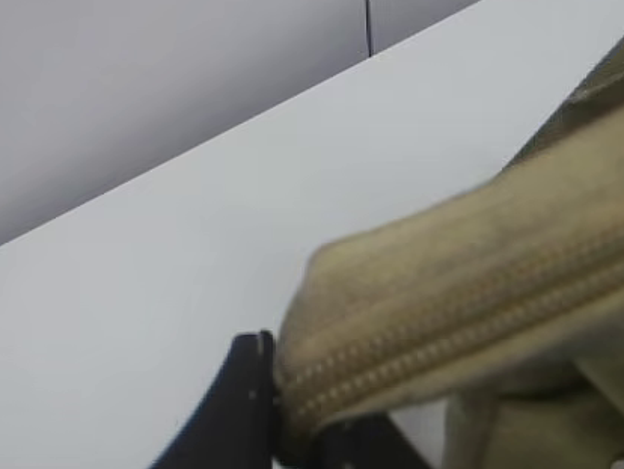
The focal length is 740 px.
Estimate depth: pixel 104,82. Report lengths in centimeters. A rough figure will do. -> 53
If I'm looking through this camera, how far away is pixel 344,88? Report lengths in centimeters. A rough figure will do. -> 59
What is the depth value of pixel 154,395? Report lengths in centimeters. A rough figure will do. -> 40
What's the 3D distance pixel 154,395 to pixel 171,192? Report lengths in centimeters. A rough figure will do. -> 17
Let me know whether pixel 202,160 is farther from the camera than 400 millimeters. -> Yes.
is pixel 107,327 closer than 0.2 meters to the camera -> No.
